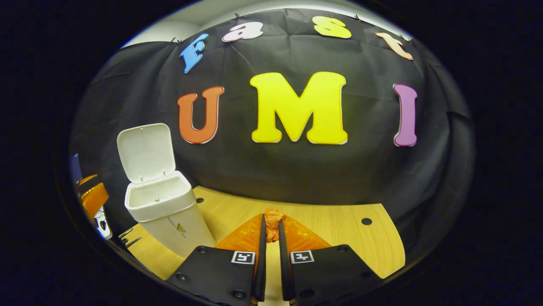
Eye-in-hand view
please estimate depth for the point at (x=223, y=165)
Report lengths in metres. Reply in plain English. Looking through the camera, the point at (x=223, y=165) is about 0.589 m away.
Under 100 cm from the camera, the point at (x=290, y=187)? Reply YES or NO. YES
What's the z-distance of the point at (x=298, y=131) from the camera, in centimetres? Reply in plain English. The depth of the point at (x=298, y=131) is 46.1 cm.
